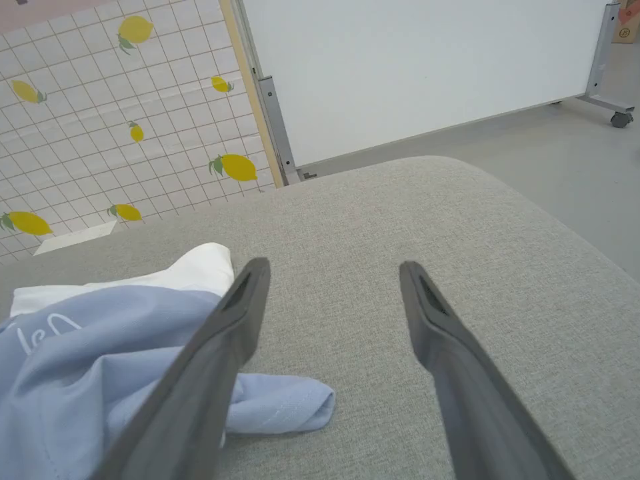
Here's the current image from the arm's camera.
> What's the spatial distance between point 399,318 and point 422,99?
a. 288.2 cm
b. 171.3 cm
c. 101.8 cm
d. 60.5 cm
c.
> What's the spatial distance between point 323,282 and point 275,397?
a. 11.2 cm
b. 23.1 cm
a.
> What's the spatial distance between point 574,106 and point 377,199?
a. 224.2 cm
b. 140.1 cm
b.
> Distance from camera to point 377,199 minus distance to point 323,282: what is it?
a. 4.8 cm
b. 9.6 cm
b.
